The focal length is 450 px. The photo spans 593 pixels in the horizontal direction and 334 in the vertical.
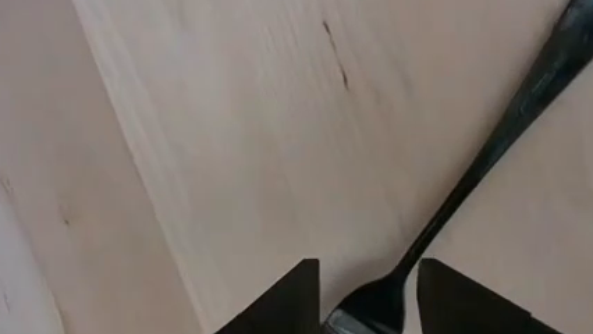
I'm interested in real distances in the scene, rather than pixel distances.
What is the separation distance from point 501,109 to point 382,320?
7.8 cm

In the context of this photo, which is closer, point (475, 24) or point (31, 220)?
point (475, 24)

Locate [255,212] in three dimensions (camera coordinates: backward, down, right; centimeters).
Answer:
(-15.3, 1.5, -1.4)

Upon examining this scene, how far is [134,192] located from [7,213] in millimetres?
48

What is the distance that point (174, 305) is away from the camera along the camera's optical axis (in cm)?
16.2

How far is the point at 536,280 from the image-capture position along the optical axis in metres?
0.145

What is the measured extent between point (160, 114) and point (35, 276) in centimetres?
7.7

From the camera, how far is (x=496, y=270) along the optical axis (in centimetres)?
14.6

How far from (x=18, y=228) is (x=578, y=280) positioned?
0.195m

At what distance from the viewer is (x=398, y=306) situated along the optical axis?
5.68 inches

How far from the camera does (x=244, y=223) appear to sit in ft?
0.506

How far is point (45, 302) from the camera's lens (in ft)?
0.549

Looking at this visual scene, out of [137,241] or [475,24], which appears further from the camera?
[137,241]

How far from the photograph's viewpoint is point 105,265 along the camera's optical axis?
0.162m

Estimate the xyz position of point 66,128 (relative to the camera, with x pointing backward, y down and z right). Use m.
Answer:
(-0.156, -0.013, -0.077)

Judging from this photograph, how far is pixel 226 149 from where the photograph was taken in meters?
0.151

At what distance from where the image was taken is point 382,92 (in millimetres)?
143

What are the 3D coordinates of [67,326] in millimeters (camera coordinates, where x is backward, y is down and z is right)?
(-168, 59, -84)

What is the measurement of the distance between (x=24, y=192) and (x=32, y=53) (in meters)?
0.047

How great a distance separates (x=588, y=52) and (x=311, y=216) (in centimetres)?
9.9

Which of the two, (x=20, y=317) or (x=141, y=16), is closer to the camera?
(x=141, y=16)
